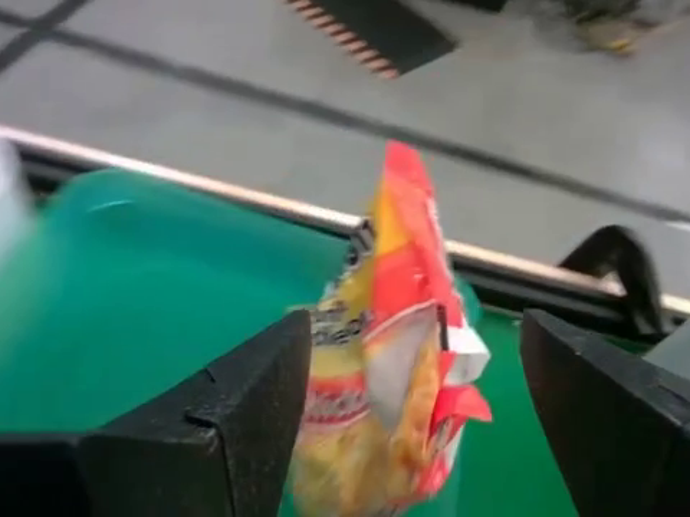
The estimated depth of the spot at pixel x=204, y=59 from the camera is 1.72 metres.
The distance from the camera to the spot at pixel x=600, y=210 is 1.61 metres.
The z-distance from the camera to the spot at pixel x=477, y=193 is 1.56 metres.
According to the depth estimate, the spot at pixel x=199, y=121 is 1.56 metres from the camera.
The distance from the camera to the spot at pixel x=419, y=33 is 1.98 metres.
